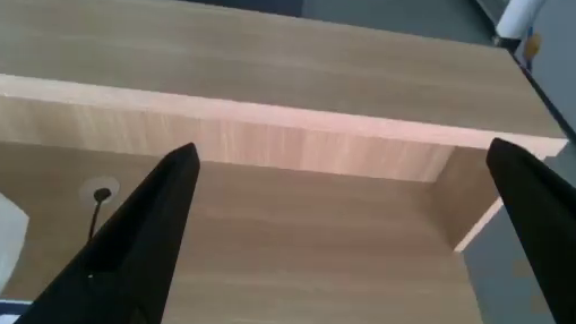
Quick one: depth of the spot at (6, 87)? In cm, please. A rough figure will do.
38 cm.

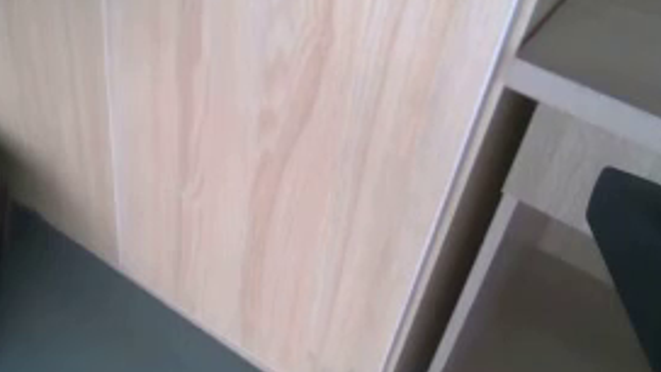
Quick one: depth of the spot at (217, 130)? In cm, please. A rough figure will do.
89 cm.

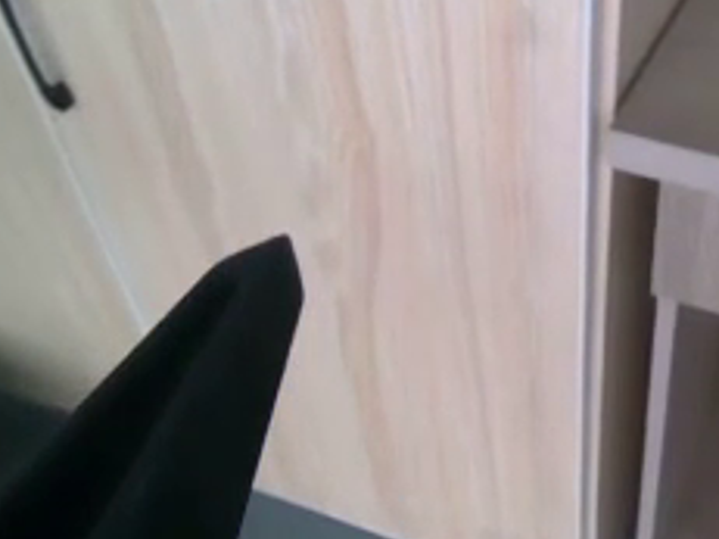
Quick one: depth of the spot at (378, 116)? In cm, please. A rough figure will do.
67 cm.

